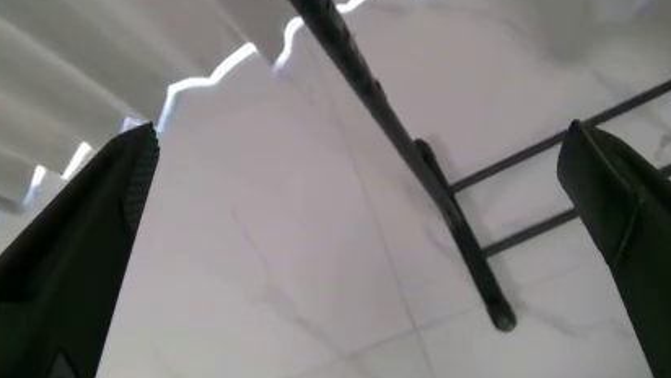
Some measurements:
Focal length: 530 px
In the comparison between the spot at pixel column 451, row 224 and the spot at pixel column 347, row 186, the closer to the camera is the spot at pixel column 451, row 224.
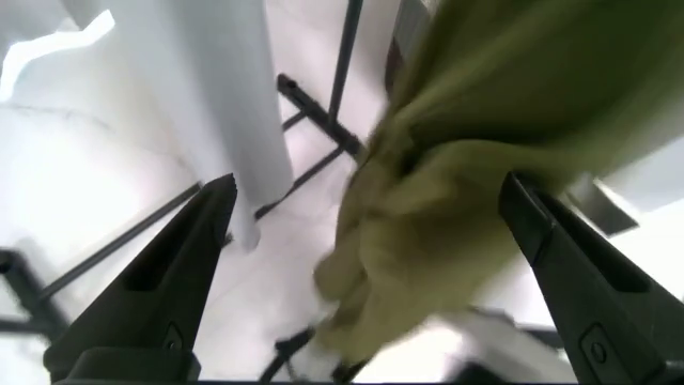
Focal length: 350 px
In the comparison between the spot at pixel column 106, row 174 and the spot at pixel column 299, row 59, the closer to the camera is the spot at pixel column 106, row 174.
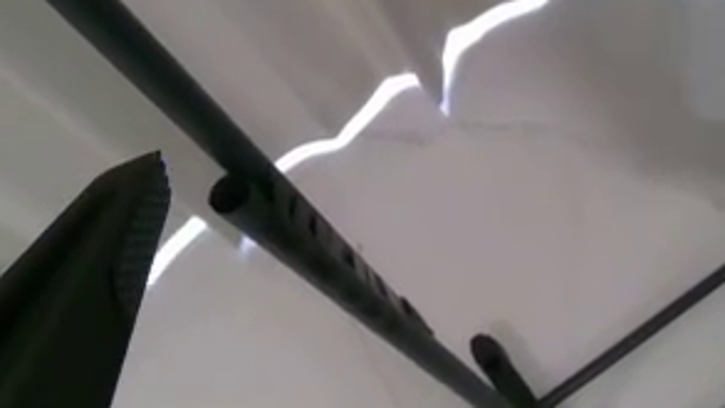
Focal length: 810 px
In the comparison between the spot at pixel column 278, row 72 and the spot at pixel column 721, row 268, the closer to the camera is the spot at pixel column 721, row 268.
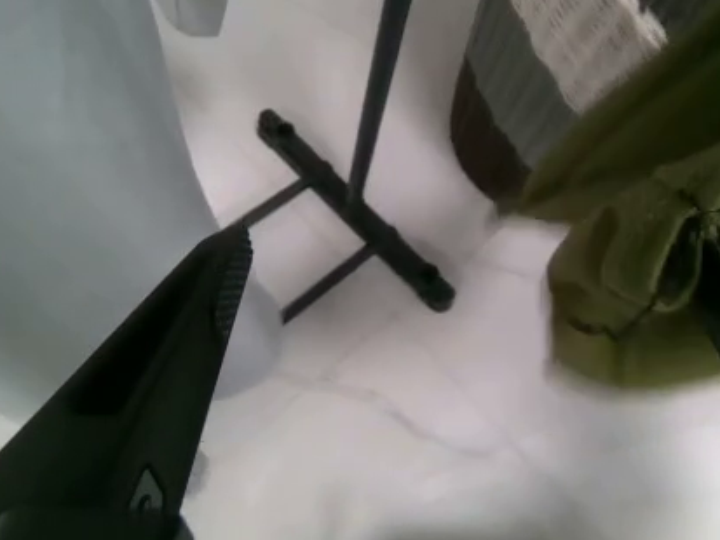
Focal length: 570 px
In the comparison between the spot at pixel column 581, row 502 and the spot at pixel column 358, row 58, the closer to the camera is the spot at pixel column 581, row 502.
